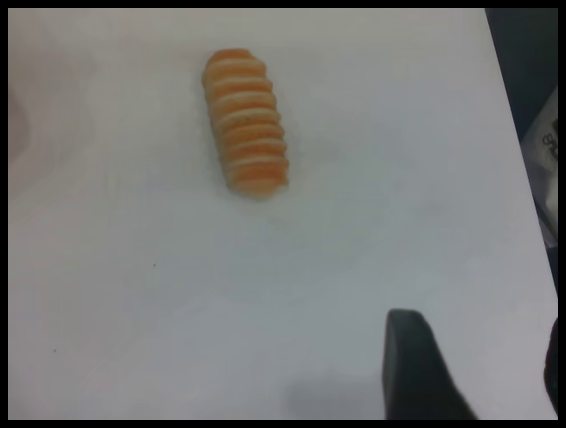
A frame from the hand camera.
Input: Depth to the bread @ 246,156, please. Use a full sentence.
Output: Looking through the camera, the bread @ 246,156 is about 45.3 cm away.
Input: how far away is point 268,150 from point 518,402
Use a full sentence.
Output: distance from point 518,402 to point 268,150 is roughly 30.3 cm
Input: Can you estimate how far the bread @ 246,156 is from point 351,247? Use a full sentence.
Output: The actual distance between point 351,247 and the bread @ 246,156 is close to 12.7 cm.
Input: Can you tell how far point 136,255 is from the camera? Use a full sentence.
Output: The camera is separated from point 136,255 by 46.0 cm.
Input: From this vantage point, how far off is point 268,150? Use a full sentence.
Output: The camera sees point 268,150 at a depth of 45.9 cm.
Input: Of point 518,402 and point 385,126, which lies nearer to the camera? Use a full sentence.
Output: Checking point 518,402 against point 385,126, the one with less depth is point 518,402.
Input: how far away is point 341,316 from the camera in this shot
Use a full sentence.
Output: Judging by eye, point 341,316 is 45.8 cm from the camera.
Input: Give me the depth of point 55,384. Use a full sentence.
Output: The camera sees point 55,384 at a depth of 42.3 cm.
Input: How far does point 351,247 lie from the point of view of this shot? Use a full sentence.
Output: The distance from the camera to point 351,247 is 47.8 cm.
